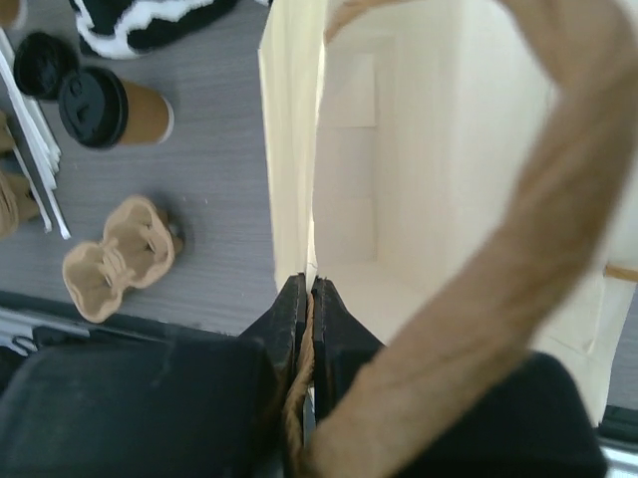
Depth to the spot at (x=613, y=424), please. A rough figure will do.
361 millimeters
Is it the spot at (x=67, y=89) or the spot at (x=183, y=295) that's farther from the camera?
The spot at (x=183, y=295)
Which is closer to the camera if you compare the spot at (x=519, y=444) and the spot at (x=112, y=20)?
The spot at (x=519, y=444)
